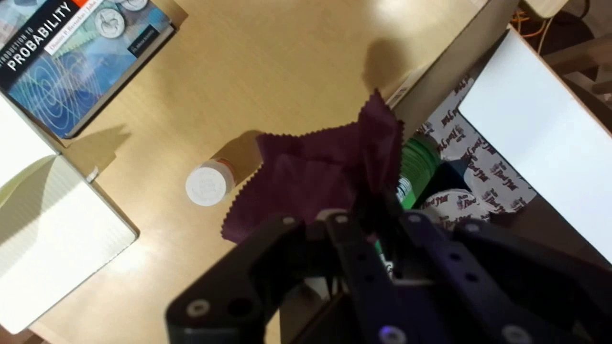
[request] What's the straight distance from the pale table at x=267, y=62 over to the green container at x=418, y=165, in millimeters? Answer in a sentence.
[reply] Measured point to point, the pale table at x=267, y=62 and the green container at x=418, y=165 are 235 mm apart.
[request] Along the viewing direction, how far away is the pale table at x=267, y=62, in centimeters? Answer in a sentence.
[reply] The z-distance from the camera to the pale table at x=267, y=62 is 46.0 cm.
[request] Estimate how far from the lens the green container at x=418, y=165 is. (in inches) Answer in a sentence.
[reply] The z-distance from the camera to the green container at x=418, y=165 is 14.7 in.
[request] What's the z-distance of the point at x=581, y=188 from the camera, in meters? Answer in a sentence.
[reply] Measured from the camera, the point at x=581, y=188 is 0.299 m away.
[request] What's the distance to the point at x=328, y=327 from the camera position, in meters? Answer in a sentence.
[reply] From where the picture was taken, the point at x=328, y=327 is about 0.082 m away.
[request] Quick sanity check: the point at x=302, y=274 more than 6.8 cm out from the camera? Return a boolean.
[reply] True
